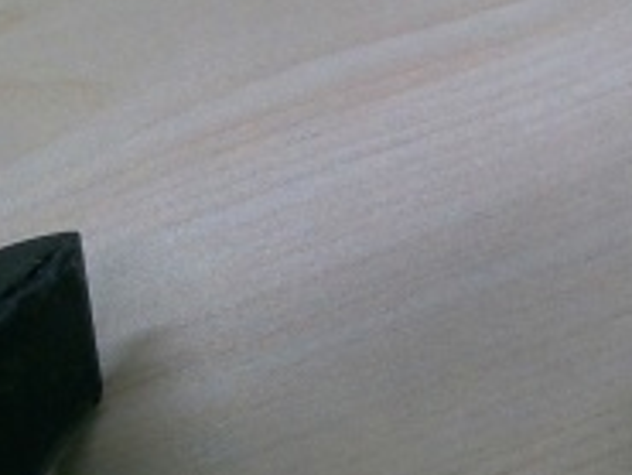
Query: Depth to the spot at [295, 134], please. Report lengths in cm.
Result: 11.6 centimeters
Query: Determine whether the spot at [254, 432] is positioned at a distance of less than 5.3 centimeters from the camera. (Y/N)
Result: N
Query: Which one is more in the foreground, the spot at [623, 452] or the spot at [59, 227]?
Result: The spot at [623, 452]
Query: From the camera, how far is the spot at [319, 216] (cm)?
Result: 10.9 centimeters
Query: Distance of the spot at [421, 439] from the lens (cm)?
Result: 9.4 centimeters
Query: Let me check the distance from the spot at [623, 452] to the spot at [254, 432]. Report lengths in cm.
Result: 4.7 centimeters
